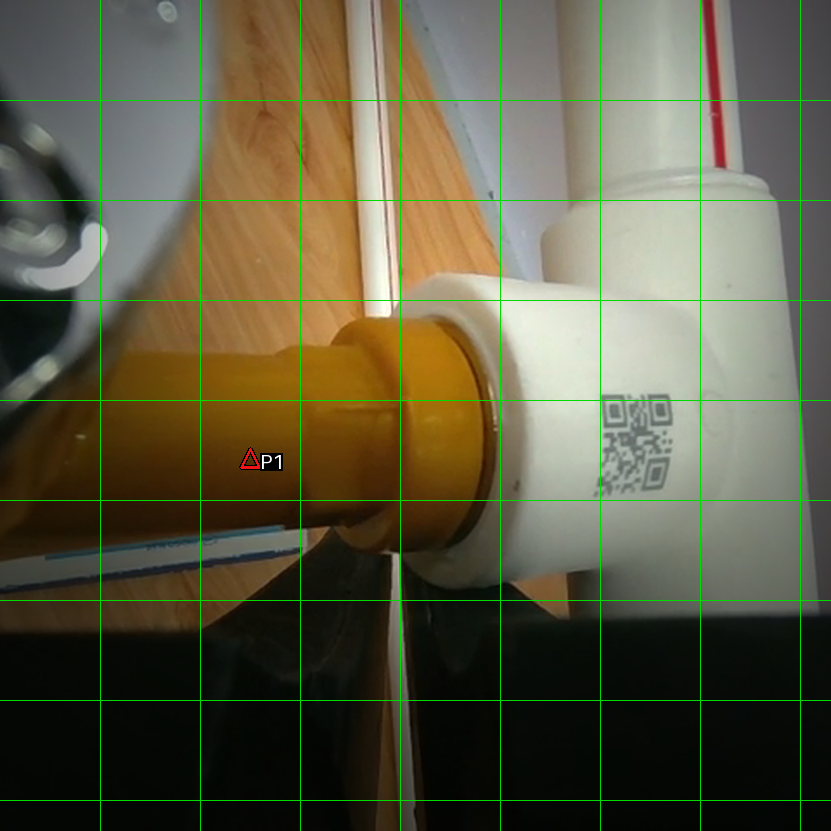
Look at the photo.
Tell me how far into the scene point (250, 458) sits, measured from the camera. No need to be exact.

7 centimetres

